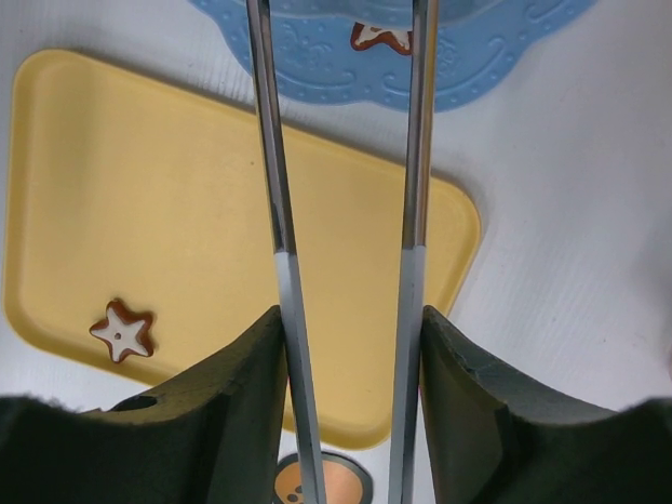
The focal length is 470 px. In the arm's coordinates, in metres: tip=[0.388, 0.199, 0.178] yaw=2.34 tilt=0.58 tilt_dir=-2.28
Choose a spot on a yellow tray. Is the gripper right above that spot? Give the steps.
Yellow tray: pixel (138, 226)
Where the gripper would land: (371, 208)
Offset right in the image ≈ -0.162 m
Offset up in the image ≈ -0.015 m
Image right, in the arm's axes = (cos(yaw), sin(yaw)) = (cos(2.34), sin(2.34)) = (-0.696, 0.718)
Image up, in the arm's axes = (-sin(yaw), cos(yaw)) = (-0.718, -0.696)
Move = offset right · image right + offset up · image up = -0.162 · (-0.696, 0.718) + (-0.015) · (-0.718, -0.696) = (0.124, -0.106) m
Goal = tip + move = (0.388, 0.199) + (0.124, -0.106) = (0.512, 0.093) m
Length of the move = √(0.124² + (-0.106)²) = 0.163 m
Lined up (within 0.02 m)? 0.163 ≥ 0.02, so no
